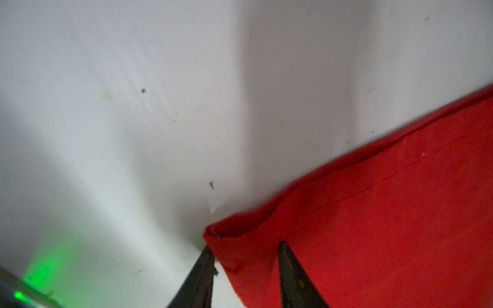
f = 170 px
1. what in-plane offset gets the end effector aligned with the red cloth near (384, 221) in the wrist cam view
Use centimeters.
8.5 cm to the right and 0.4 cm up, then it's aligned.
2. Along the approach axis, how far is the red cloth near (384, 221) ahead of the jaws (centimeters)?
Around 1.3 cm forward.
